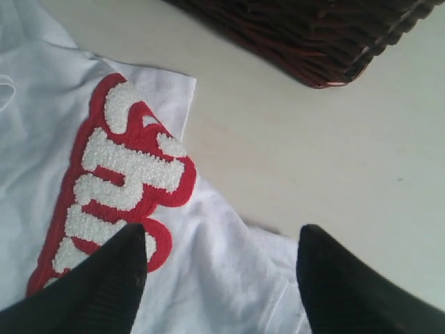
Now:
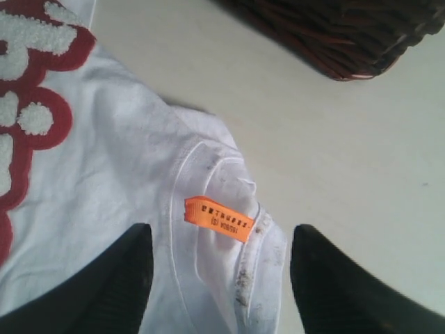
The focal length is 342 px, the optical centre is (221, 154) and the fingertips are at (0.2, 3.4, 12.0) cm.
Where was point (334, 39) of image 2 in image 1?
[307, 52]
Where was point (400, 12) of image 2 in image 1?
[360, 28]
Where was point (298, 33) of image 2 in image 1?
[276, 48]
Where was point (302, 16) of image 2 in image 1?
[278, 33]
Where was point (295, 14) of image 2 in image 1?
[271, 31]
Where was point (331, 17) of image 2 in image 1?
[302, 34]
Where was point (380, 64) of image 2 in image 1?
[351, 72]
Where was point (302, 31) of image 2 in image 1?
[279, 46]
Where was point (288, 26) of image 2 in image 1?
[266, 42]
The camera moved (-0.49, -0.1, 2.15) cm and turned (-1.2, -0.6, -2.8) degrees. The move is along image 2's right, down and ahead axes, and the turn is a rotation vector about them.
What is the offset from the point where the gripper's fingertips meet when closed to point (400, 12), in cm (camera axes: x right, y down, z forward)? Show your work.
Match in image 1: (360, 28)
Lens distortion: small
Without the rotation = (360, 28) rotated by (1.2, 0.6, 2.8) degrees = (372, 26)
Disparity in x = 372 - 400 = -28 px
Pixels from centre = 372 - 221 = 151 px
Depth = (focal length · move right - pixels from centre · move ahead) / disparity = (342 · (-0.49) - 151 · 2.15) / (-28) = (-167.58 - 324.65) / (-28) = -492.23 / (-28) = 17.6 cm
Right of the camera ≈ 9.1 cm
Down from the camera ≈ -7.2 cm
From the fingertips = (right, down, depth) - fingertips = (9.1, -7.2, 17.6) - (0.2, 3.4, 12.0) = (8.9, -10.6, 5.6) cm
Would closing now pinch that exact spot? no
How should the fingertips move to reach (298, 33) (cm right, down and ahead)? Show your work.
Match in image 1: (276, 48)
Lens distortion: small
Without the rotation = (276, 48) rotated by (1.2, 0.6, 2.8) degrees = (285, 43)
Disparity in x = 285 - 298 = -13 px
Pixels from centre = 285 - 221 = 64 px
Depth = (focal length · move right - pixels from centre · move ahead) / disparity = (342 · (-0.49) - 64 · 2.15) / (-13) = (-167.58 - 137.6) / (-13) = -305.18 / (-13) = 23.5 cm
Right of the camera = (x - centre x) · depth / focal length = (298 - 221) · 23.5 / 342 = 5.3 cm
Down from the camera = (y - centre y) · depth / focal length = (33 - 154) · 23.5 / 342 = -8.3 cm
From the fingertips = (right, down, depth) - fingertips = (5.3, -8.3, 23.5) - (0.2, 3.4, 12.0) = (5.1, -11.7, 11.5) cm
Would closing now pinch that exact spot? no
